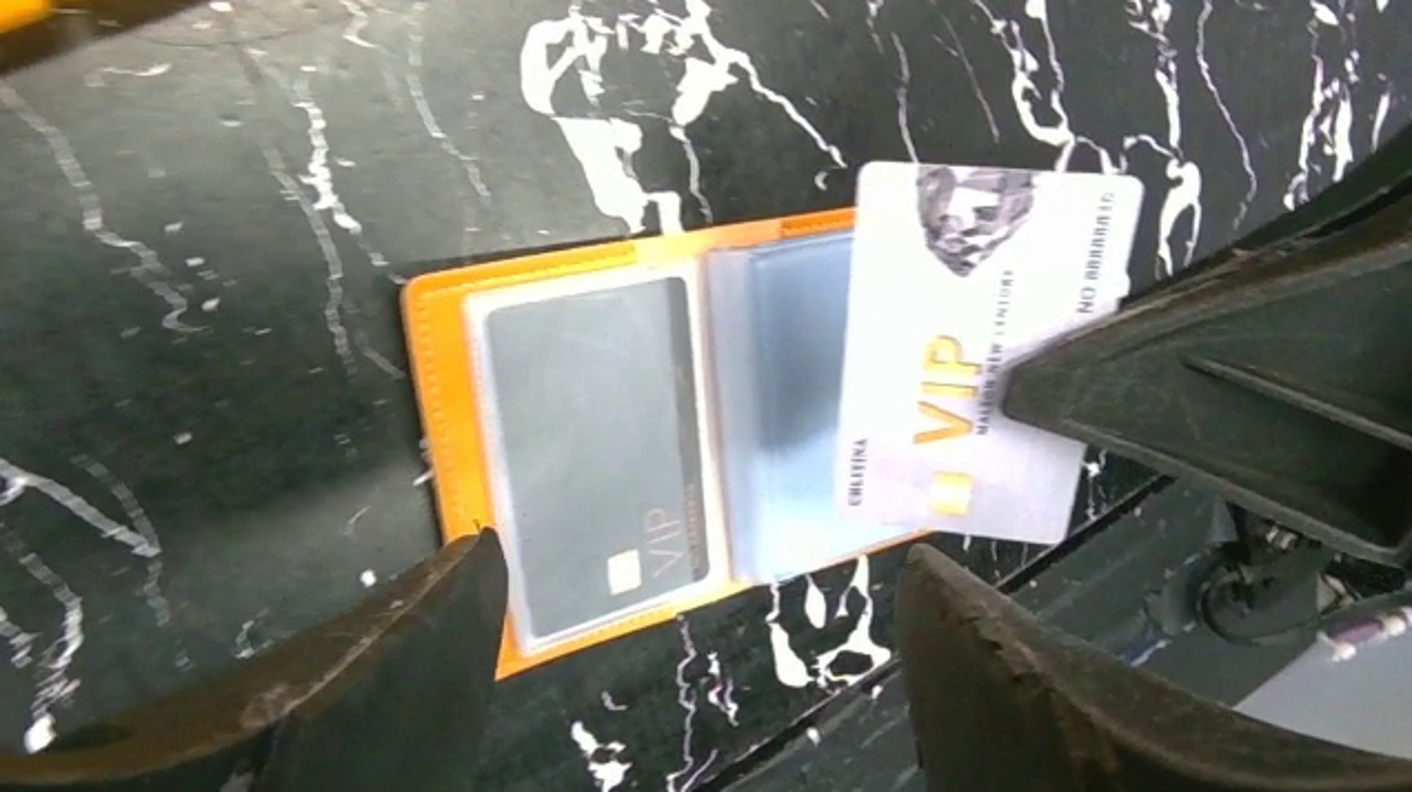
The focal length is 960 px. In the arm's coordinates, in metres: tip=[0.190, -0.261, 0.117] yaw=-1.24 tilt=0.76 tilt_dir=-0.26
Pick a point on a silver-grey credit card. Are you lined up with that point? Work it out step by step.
Silver-grey credit card: at (585, 356)
Going straight down, the gripper lands at: (514, 427)
Error right in the picture ~ 0.019 m
Error up in the picture ~ 0.016 m
Picture right, in the arm's axes = (cos(yaw), sin(yaw)) = (cos(-1.24), sin(-1.24)) = (0.325, -0.946)
Picture up, in the arm's axes = (-sin(yaw), cos(yaw)) = (0.946, 0.325)
Move = error right * picture right + error up * picture up = 0.019 * (0.325, -0.946) + 0.016 * (0.946, 0.325) = (0.021, -0.013) m
Goal = tip + move = (0.190, -0.261) + (0.021, -0.013) = (0.211, -0.274) m
Length of the move = sqrt(0.021**2 + (-0.013)**2) = 0.025 m
Lined up (within 0.02 m)? 0.025 >= 0.02, so no
